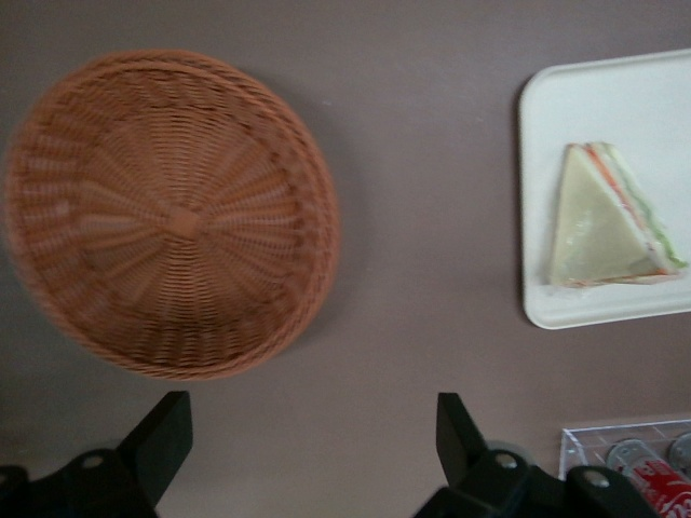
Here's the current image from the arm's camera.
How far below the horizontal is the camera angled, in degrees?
76°
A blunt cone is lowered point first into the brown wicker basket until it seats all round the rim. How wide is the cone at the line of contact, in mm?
269 millimeters
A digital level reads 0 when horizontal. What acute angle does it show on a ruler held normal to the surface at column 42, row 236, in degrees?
33°
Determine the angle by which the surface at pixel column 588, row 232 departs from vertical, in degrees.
3°
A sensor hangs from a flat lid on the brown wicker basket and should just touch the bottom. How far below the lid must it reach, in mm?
45 millimeters
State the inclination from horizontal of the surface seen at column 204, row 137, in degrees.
3°
